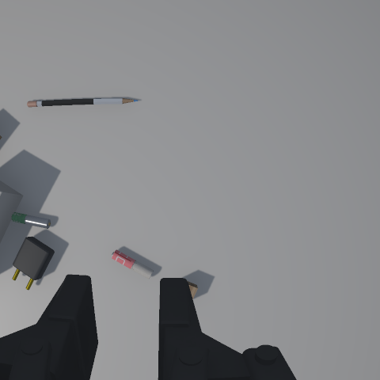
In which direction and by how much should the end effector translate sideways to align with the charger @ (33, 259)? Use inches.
4.9 in left
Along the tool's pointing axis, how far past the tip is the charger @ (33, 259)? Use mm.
213 mm
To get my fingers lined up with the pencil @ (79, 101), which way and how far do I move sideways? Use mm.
83 mm left
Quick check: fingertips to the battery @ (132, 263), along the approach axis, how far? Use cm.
21.7 cm
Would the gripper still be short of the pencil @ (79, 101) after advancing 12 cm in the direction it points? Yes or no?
yes
